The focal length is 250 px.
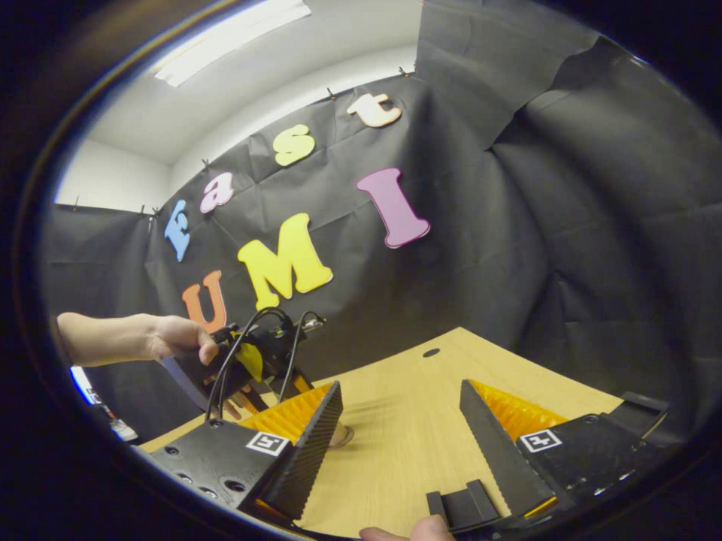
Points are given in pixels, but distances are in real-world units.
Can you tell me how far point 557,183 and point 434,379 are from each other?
2.196 ft

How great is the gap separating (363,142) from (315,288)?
28.15 inches

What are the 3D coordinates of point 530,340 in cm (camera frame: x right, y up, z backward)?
(57.8, -27.6, -64.9)

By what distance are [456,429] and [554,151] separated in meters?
0.750

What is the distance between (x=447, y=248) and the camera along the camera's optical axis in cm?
74.9

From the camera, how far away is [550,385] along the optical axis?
0.721 ft

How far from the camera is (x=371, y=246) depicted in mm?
789

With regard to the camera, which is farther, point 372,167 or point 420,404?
point 372,167

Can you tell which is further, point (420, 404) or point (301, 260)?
point (301, 260)

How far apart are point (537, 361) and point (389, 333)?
565 mm

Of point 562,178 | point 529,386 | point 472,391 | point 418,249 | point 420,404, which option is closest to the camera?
point 472,391

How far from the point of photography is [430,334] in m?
0.752

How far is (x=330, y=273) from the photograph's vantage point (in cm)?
82.8

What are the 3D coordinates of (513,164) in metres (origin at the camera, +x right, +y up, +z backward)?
(0.475, 0.402, -0.596)

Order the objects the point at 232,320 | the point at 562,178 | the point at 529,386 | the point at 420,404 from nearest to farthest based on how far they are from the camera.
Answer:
the point at 529,386
the point at 420,404
the point at 562,178
the point at 232,320

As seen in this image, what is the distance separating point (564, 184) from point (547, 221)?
15.5 centimetres

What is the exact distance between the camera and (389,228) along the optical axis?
78.4 cm

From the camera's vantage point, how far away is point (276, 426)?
0.290 feet

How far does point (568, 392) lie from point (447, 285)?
1.902 ft

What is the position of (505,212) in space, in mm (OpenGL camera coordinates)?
(469, 228, -674)

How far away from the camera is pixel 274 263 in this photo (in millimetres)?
901

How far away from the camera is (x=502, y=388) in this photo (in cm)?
28.9

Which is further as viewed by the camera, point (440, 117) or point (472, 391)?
point (440, 117)
